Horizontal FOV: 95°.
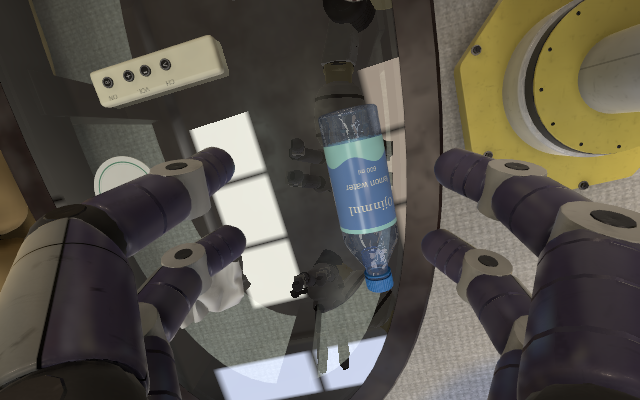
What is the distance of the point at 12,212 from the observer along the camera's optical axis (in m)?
0.612

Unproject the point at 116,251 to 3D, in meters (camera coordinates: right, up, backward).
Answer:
(-0.065, -0.017, -0.094)

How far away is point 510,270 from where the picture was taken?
165 mm

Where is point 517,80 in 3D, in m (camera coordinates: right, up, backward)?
(0.473, 0.286, -0.700)

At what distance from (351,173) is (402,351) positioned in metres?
0.285

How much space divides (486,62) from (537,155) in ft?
0.945

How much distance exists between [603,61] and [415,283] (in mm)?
616

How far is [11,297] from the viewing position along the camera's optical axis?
0.068m

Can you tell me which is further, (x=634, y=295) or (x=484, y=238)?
(x=484, y=238)

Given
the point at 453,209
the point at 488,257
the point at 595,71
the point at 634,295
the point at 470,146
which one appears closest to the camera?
the point at 634,295

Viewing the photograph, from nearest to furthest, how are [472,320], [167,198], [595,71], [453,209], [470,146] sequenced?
[167,198]
[595,71]
[470,146]
[453,209]
[472,320]

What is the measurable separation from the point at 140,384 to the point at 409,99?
35.5 cm

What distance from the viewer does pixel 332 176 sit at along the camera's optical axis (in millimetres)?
323

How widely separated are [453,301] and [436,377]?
30.0cm

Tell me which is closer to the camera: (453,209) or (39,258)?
(39,258)

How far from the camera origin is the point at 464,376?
1.017 m

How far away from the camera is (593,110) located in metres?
0.659

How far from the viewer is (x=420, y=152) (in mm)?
357

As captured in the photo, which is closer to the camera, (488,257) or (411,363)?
(488,257)

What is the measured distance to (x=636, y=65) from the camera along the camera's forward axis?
0.519m

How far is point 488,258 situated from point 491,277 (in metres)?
0.018

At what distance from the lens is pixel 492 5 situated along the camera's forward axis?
2.510 ft

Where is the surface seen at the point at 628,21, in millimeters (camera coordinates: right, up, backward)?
(651, 377, -617)
